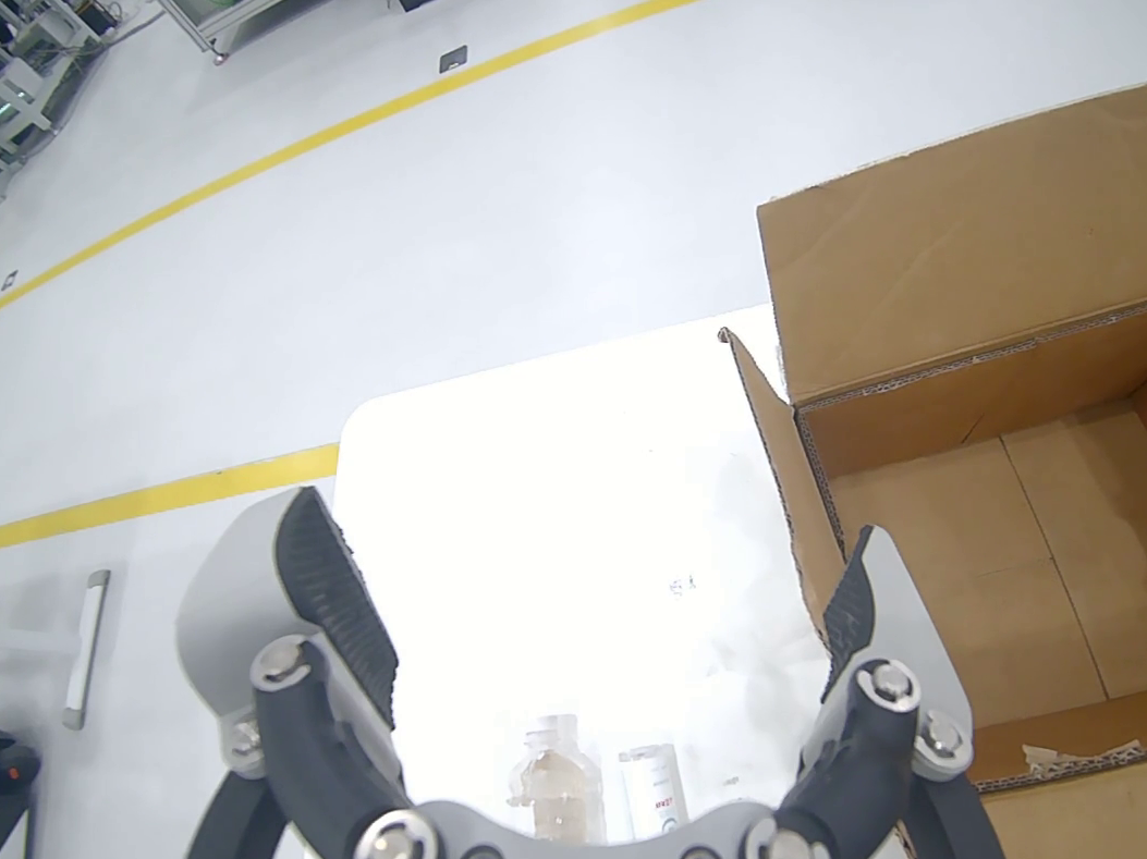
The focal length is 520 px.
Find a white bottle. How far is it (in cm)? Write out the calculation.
Pixel: (658, 785)
Edge pixels: (626, 796), (680, 785)
Size in pixels = sqrt((680 - 626)^2 + (796 - 785)^2) = 55 px
True size: about 4.5 cm
Distance from the camera = focal length * true size / size in pixels = 520 * 4.5 / 55 = 42.5 cm
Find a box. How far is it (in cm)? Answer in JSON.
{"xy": [1119, 854], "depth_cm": 20.6}
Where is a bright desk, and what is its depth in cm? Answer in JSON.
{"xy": [526, 492], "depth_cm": 55.4}
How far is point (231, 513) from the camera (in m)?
1.49
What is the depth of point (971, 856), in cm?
7.0
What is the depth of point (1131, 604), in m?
0.37
